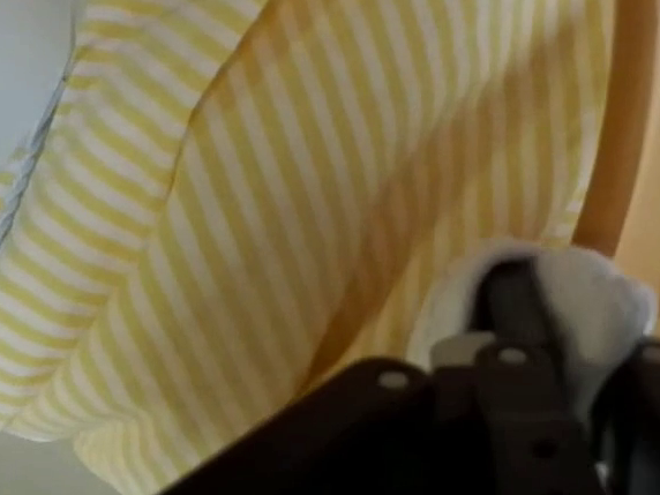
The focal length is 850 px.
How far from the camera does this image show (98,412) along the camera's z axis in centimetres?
22.4

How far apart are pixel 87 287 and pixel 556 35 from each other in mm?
131

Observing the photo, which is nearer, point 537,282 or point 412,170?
point 537,282

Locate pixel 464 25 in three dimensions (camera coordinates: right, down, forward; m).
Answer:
(0.031, -0.052, 0.193)

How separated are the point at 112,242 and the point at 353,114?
66 millimetres

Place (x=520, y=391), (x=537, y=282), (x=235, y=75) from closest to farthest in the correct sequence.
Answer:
(x=520, y=391) → (x=537, y=282) → (x=235, y=75)

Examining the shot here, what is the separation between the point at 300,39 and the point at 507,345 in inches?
3.70

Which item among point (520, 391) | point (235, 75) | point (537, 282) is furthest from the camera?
point (235, 75)

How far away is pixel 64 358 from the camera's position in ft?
0.731

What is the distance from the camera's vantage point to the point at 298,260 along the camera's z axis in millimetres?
207

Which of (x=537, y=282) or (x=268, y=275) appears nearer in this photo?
(x=537, y=282)

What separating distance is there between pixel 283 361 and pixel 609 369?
10.2 cm

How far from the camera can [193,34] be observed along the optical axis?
193mm

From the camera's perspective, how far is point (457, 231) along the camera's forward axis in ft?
0.678

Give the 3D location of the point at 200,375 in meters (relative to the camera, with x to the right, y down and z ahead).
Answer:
(-0.032, 0.032, 0.217)

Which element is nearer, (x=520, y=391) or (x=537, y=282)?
(x=520, y=391)

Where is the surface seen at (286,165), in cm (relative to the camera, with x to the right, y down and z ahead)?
(-1.0, -1.9, 19.8)

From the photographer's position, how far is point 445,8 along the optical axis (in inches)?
7.53

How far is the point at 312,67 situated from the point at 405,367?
9.2 cm

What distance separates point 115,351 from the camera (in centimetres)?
21.5

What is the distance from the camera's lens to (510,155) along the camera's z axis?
0.205 metres

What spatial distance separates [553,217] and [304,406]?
0.369 feet

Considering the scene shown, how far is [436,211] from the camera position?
0.682 ft
